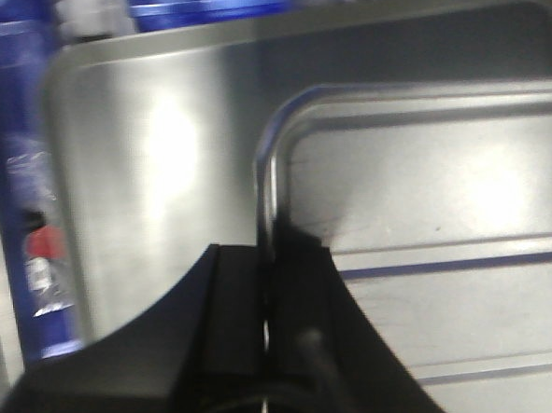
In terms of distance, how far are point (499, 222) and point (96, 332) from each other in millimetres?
237

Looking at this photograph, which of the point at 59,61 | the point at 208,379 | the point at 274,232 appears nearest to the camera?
the point at 208,379

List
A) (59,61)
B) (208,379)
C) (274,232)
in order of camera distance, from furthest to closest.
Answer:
(59,61)
(274,232)
(208,379)

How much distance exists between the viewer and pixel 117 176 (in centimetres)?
27.8

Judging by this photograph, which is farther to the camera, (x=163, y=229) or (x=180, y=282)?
(x=163, y=229)

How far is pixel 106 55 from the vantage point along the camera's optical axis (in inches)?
10.44

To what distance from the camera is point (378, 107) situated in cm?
11.4

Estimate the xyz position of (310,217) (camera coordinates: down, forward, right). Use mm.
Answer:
(3, 116, 9)

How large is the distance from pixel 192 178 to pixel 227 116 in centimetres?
4.4

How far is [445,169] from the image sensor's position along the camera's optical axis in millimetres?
124

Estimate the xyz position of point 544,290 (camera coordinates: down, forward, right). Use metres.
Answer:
(0.023, 0.135, 0.075)

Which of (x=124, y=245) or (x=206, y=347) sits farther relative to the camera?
(x=124, y=245)

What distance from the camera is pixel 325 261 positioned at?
0.348 feet

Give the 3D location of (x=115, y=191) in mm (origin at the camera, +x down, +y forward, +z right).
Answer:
(-9, 279, -98)

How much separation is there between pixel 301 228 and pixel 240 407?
4.9 cm

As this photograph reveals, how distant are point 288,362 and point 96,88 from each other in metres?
0.240

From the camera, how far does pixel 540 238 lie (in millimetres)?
132

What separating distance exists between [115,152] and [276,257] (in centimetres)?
20.0

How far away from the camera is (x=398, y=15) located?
27.8 centimetres

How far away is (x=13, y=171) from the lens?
30.0cm

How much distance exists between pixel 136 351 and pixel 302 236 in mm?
56

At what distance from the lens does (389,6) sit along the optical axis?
276mm

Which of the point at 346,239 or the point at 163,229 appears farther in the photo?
the point at 163,229
